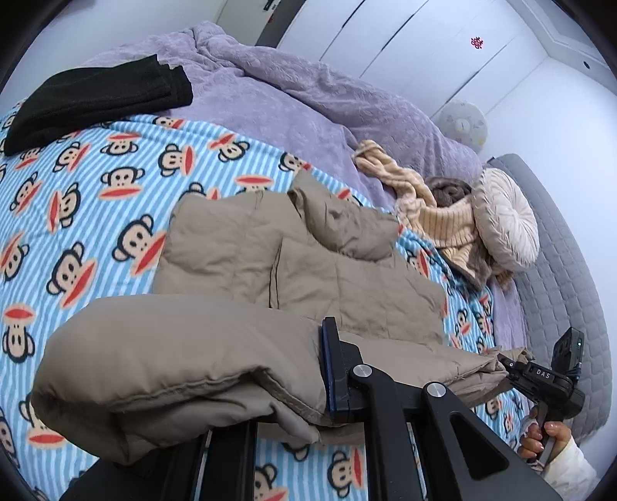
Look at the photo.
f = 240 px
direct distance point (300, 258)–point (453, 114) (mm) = 2032
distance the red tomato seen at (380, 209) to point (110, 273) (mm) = no red tomato visible
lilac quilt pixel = (309, 89)
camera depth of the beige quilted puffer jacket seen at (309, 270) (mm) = 333
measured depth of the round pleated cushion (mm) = 535
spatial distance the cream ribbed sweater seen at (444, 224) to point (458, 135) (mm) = 1499
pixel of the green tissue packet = not found
